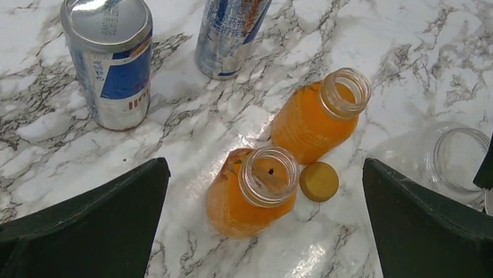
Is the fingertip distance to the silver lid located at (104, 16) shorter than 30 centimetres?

yes

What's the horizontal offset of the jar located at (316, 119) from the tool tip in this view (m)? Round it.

0.04 metres right

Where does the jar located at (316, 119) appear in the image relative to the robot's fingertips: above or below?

above

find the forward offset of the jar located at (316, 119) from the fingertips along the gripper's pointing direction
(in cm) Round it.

11 centimetres

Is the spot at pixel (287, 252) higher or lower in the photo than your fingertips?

lower

